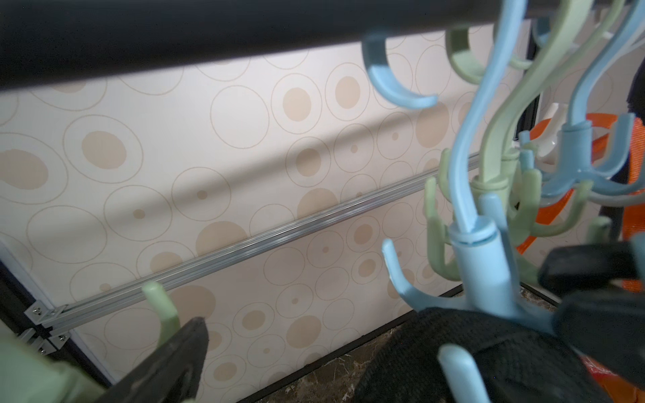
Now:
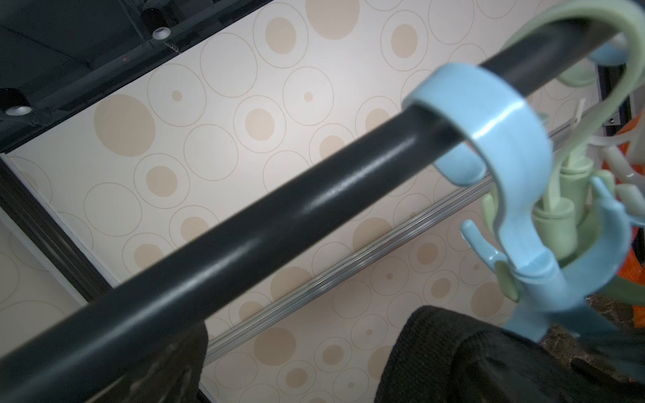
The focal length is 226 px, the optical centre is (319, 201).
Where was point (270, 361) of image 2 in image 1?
[181, 321]
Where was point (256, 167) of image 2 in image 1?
[205, 95]
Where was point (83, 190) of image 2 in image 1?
out of view
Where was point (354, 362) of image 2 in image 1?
[274, 329]
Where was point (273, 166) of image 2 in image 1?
[226, 100]
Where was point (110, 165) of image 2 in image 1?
out of view
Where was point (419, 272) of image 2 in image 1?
[352, 250]
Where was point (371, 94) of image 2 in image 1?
[348, 59]
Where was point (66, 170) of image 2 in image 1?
out of view
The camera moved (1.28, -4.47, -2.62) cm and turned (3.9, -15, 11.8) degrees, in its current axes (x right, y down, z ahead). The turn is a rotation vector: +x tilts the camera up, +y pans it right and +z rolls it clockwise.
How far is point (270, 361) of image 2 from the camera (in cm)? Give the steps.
In image 1: (181, 321)
Lens distortion: small, but non-square pixels can throw off triangulation
Estimated depth ≈ 57.2 cm
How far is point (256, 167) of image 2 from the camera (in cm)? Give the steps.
In image 1: (205, 95)
Lens distortion: small, but non-square pixels can throw off triangulation
Estimated depth ≈ 47.0 cm
